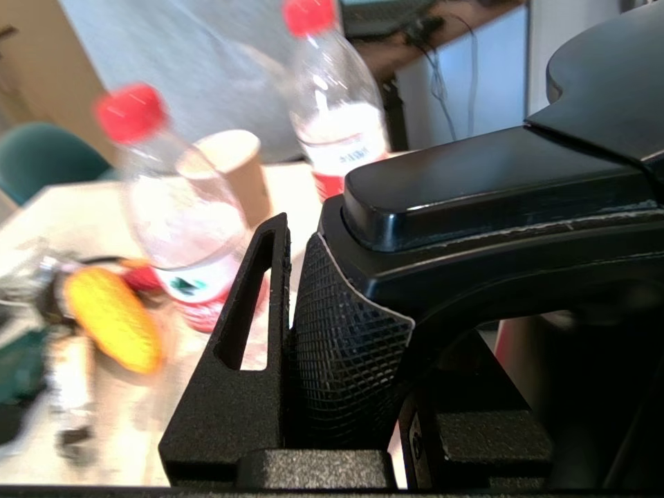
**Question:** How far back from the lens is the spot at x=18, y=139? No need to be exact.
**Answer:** 1111 mm

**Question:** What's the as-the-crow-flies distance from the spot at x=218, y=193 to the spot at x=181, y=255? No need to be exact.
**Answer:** 43 mm

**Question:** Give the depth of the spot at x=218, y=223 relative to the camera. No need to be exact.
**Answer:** 264 mm

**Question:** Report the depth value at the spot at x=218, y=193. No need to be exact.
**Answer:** 265 mm

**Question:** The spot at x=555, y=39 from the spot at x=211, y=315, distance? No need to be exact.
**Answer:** 1483 mm

